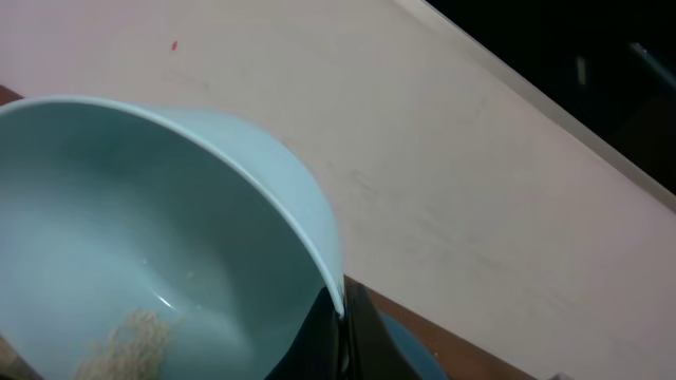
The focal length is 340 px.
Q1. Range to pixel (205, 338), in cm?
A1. 13.9 cm

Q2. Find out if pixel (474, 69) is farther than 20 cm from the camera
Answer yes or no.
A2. Yes

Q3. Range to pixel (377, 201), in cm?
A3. 49.1 cm

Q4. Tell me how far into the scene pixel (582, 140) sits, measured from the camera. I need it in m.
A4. 0.475 m

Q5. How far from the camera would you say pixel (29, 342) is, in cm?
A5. 11.2 cm

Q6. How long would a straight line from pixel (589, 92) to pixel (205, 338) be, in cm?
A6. 57.2 cm

